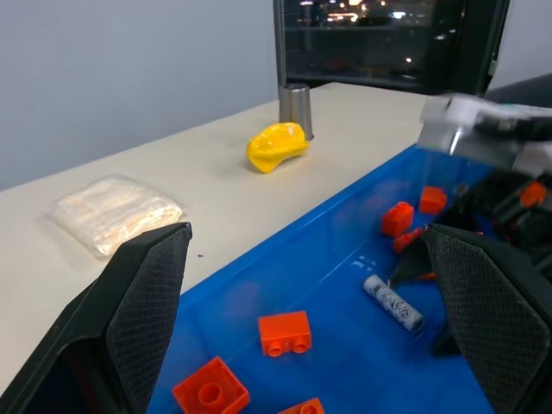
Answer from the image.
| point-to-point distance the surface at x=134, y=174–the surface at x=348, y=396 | 40.0 cm. |
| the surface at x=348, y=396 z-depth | 18.5 cm. |
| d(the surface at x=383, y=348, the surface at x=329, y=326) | 3.6 cm. |
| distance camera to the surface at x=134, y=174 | 47.0 cm. |
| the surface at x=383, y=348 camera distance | 20.8 cm. |
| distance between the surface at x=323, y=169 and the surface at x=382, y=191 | 16.5 cm. |
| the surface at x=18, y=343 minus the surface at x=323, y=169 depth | -21.4 cm. |
